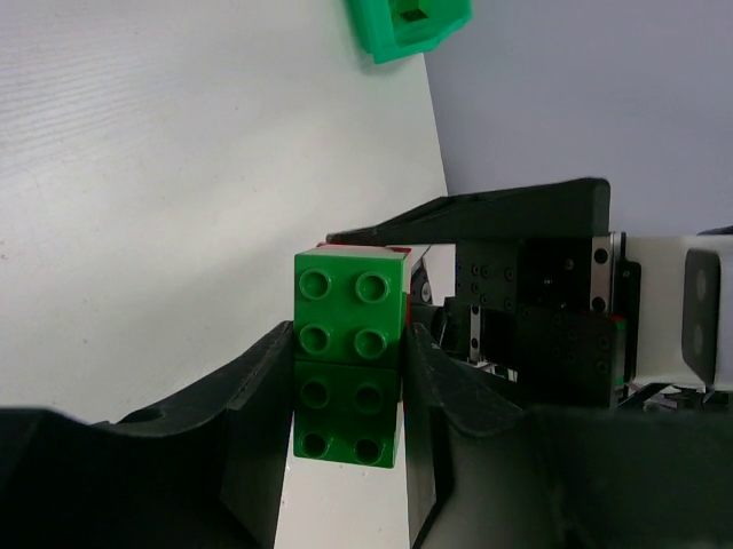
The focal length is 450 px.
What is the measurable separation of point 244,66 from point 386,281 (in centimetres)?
32.4

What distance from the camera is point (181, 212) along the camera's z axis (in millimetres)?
331

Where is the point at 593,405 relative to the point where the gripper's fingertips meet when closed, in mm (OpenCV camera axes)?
(100, 34, 32)

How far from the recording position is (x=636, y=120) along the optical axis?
0.612 m

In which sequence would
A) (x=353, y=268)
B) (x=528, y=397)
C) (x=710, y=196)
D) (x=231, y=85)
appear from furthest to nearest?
1. (x=710, y=196)
2. (x=231, y=85)
3. (x=528, y=397)
4. (x=353, y=268)

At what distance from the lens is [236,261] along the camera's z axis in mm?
380

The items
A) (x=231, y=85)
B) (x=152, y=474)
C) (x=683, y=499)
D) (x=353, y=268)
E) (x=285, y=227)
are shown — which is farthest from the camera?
(x=285, y=227)

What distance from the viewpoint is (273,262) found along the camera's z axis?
41.6 cm

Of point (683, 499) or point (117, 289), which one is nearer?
point (683, 499)

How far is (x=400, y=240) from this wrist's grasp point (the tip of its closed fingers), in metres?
0.068

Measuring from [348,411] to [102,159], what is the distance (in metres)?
0.250

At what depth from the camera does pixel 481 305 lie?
24.1 centimetres

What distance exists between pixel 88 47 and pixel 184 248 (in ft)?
0.458

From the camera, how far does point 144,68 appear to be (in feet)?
0.985

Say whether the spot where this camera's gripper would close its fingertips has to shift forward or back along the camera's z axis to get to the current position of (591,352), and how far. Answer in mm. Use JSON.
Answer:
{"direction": "forward", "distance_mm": 31}

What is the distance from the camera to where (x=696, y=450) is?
33 mm

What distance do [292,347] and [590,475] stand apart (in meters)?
0.106

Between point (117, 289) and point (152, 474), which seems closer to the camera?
point (152, 474)

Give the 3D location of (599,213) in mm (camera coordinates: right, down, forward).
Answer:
(87, -25, 164)

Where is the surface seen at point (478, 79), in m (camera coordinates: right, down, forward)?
(0.177, -0.308, 0.678)

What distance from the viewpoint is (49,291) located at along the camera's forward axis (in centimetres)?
26.1

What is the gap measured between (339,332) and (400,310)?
18mm

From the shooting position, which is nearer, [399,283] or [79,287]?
[399,283]

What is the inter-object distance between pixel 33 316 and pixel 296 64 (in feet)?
1.018

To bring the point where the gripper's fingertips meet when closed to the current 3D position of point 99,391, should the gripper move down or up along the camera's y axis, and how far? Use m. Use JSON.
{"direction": "down", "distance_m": 0.055}

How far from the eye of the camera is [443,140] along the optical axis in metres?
0.755

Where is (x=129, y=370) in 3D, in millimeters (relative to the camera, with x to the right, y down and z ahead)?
(-160, 61, 306)
